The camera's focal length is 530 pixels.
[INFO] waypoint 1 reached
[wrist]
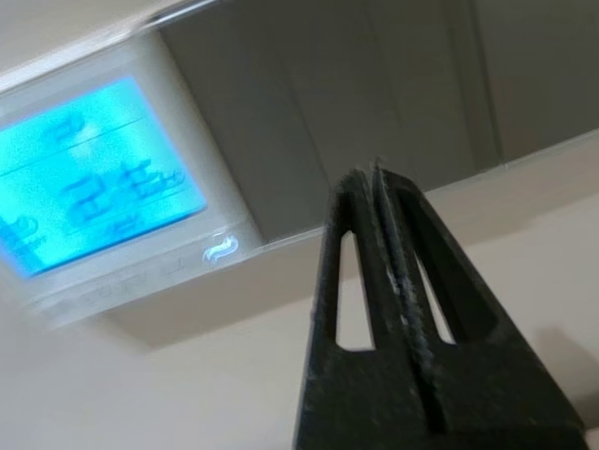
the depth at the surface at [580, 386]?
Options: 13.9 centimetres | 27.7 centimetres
27.7 centimetres
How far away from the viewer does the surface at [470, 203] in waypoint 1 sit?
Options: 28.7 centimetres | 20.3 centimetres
20.3 centimetres
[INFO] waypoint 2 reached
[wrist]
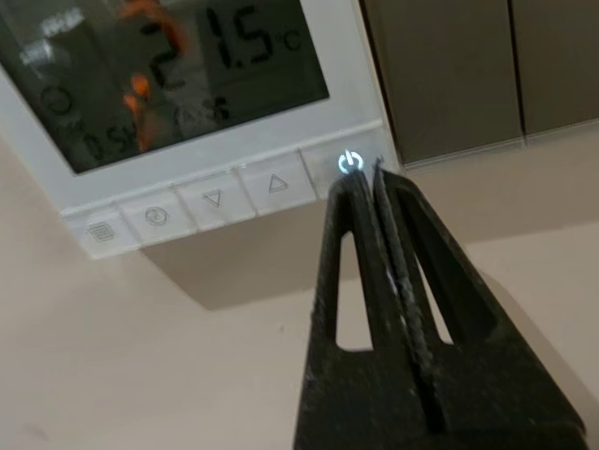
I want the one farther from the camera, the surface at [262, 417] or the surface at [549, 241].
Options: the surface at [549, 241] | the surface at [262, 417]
the surface at [262, 417]
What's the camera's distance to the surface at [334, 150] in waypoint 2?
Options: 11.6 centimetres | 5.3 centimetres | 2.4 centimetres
11.6 centimetres
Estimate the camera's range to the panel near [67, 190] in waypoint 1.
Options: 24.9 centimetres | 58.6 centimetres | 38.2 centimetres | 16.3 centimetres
16.3 centimetres
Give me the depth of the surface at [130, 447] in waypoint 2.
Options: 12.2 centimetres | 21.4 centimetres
21.4 centimetres
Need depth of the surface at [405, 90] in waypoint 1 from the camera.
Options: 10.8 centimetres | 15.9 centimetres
15.9 centimetres
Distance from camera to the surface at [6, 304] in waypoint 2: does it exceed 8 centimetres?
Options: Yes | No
Yes
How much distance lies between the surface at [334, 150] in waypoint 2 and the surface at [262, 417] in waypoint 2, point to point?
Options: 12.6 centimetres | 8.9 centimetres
12.6 centimetres
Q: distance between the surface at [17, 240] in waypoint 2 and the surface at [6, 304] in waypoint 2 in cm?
2.9 centimetres
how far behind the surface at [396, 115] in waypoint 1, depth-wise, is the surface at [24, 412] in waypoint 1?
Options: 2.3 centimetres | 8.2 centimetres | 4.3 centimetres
8.2 centimetres
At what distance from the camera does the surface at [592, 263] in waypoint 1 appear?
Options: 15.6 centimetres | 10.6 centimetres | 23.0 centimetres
23.0 centimetres
